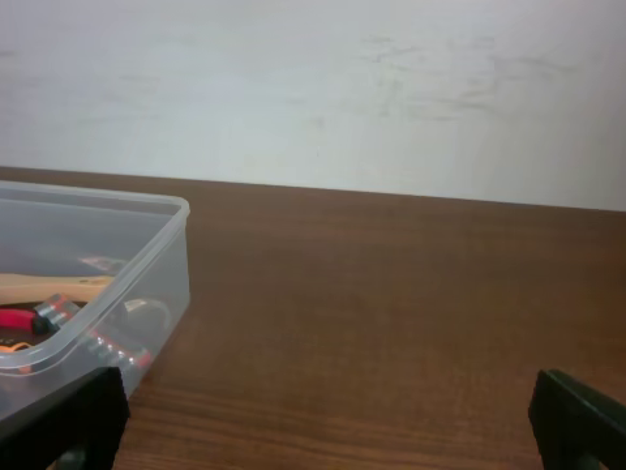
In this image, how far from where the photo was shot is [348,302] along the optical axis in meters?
0.401

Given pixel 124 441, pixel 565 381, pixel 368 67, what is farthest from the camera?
pixel 368 67

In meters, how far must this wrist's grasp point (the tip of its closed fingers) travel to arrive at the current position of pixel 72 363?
0.187

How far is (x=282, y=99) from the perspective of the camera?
58.7 cm

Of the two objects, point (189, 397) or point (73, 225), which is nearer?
point (189, 397)

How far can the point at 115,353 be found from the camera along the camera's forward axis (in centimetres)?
26.9

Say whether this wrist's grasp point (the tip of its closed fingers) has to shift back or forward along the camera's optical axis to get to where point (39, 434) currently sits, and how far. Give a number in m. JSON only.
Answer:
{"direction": "back", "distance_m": 0.026}

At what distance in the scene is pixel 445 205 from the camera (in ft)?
1.948

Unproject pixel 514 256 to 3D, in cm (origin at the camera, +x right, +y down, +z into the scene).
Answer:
(23.1, 2.5, 47.6)

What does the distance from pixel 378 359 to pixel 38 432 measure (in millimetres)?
293

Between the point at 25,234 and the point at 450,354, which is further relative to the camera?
the point at 25,234

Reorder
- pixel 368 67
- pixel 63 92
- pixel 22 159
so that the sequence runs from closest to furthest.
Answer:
pixel 368 67, pixel 63 92, pixel 22 159

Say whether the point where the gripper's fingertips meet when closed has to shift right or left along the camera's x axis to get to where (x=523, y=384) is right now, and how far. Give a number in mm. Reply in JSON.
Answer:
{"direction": "right", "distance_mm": 158}

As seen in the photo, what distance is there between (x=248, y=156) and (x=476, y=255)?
1.159 feet

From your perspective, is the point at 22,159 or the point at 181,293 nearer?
the point at 181,293

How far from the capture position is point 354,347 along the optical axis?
0.348 m

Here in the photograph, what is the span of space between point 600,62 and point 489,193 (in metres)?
0.206

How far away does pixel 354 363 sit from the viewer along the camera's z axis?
334 mm

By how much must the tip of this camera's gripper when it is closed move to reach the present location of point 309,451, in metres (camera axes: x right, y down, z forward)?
(-0.004, 0.102, 0.173)

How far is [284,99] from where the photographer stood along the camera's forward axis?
0.586 metres

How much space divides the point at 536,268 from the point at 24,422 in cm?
48.4

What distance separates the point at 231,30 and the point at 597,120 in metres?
0.491

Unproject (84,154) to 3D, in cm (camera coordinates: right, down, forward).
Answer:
(-36.2, -12.7, 67.7)

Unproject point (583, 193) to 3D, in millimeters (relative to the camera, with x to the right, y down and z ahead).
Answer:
(383, -58, 584)

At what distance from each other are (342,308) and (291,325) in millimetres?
52

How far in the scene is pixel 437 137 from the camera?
0.577m

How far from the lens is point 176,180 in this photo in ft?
2.158
